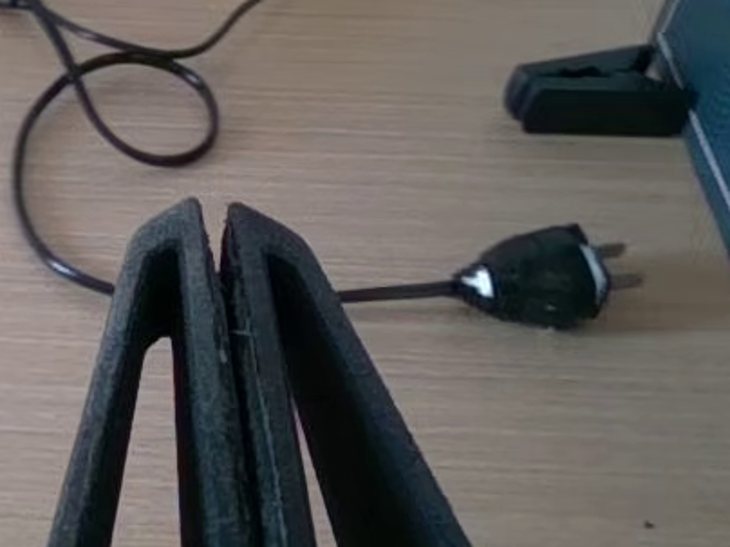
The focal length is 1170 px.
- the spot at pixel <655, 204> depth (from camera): 44.5 centimeters
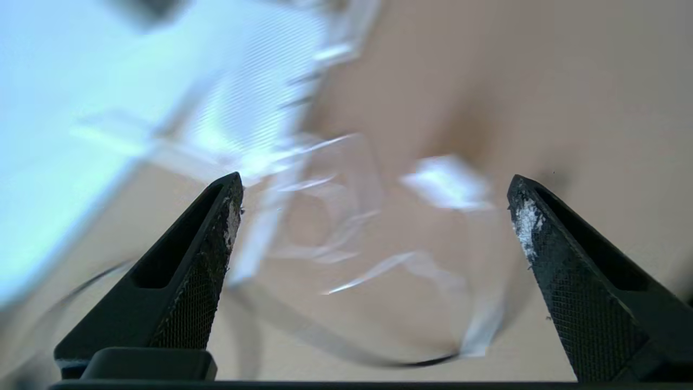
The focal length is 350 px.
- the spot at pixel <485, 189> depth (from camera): 37.1 centimeters
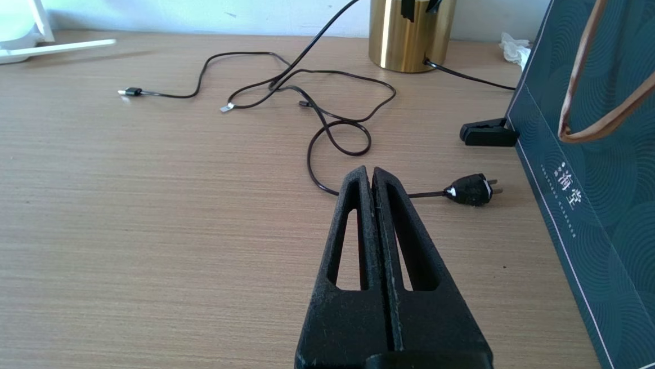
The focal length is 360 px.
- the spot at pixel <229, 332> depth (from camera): 28.2 centimeters
